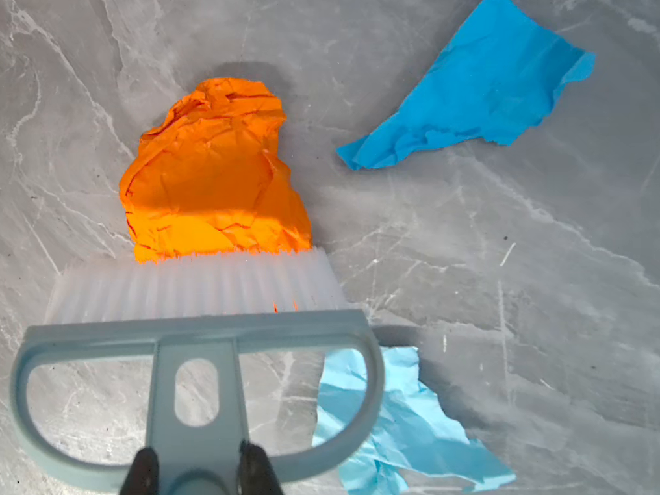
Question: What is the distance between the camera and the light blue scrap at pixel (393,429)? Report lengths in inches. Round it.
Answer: around 8 inches

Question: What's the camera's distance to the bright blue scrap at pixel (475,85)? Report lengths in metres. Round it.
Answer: around 0.22 metres

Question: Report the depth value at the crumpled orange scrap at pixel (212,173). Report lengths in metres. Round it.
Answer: around 0.20 metres

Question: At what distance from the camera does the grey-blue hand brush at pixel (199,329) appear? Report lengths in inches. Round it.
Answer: around 4 inches

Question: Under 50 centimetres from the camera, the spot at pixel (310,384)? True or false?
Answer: true

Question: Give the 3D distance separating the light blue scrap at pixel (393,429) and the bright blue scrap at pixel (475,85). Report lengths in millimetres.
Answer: around 149 millimetres

